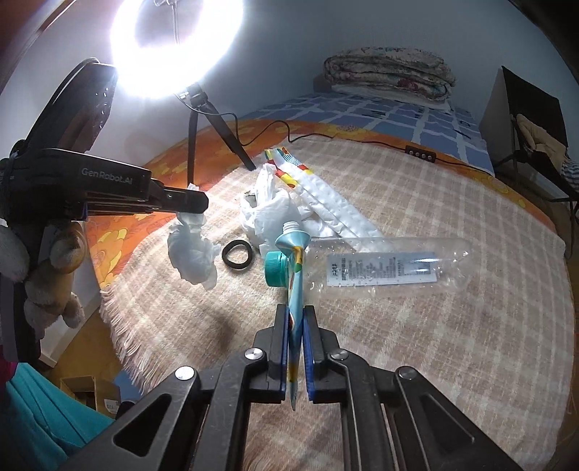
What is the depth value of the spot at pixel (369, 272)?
8.5 inches

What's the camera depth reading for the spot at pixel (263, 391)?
2.6 inches

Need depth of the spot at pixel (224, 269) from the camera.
9.5 inches

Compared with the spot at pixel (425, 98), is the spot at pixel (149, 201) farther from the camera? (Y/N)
N

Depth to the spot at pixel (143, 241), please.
11.3 inches

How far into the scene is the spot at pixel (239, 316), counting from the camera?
8.0 inches

